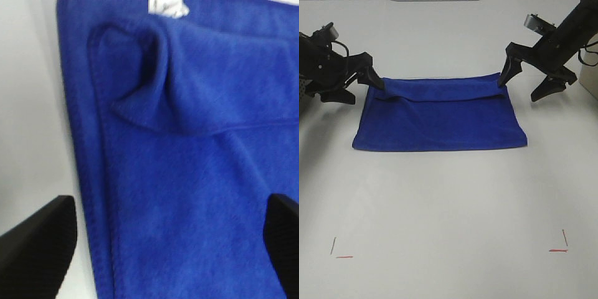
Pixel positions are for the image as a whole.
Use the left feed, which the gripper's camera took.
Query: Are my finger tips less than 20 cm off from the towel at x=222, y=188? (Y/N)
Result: Y
